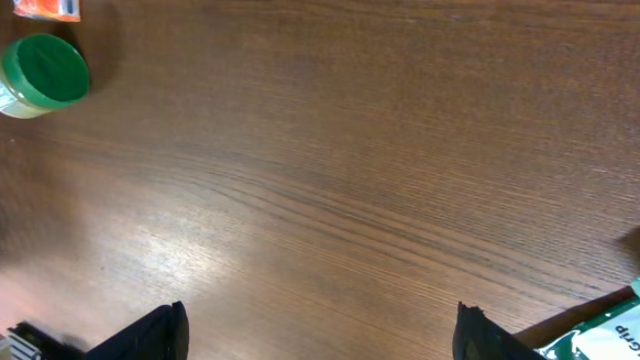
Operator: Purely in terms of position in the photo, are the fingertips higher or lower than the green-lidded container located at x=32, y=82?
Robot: In the photo, the fingertips appear lower than the green-lidded container located at x=32, y=82.
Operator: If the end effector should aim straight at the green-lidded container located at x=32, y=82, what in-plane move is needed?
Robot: About 26.1 cm left and 3.3 cm up.
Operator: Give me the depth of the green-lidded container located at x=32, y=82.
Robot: Looks like 32.8 cm.
